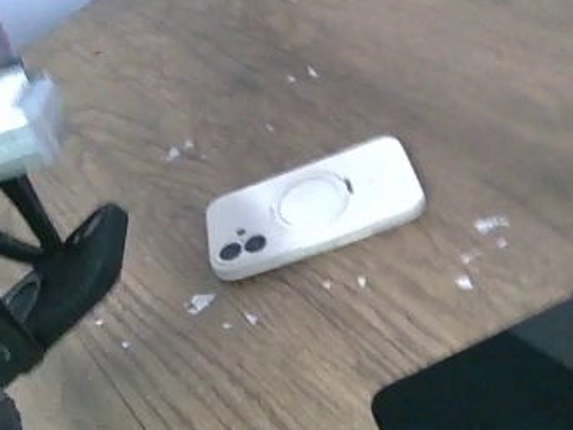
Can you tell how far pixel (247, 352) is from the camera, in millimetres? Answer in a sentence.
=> The distance between the lens and pixel (247, 352) is 425 mm.
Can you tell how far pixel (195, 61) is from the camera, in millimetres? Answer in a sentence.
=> The distance between the lens and pixel (195, 61) is 664 mm.
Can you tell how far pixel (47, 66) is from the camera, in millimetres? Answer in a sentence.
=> The distance between the lens and pixel (47, 66) is 758 mm.
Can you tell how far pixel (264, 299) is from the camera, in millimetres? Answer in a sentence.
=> The distance between the lens and pixel (264, 299) is 448 mm.
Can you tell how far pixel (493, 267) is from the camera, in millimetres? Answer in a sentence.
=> The distance between the lens and pixel (493, 267) is 407 mm.
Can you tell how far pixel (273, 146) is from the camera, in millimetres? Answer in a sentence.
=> The distance between the lens and pixel (273, 146) is 544 mm.
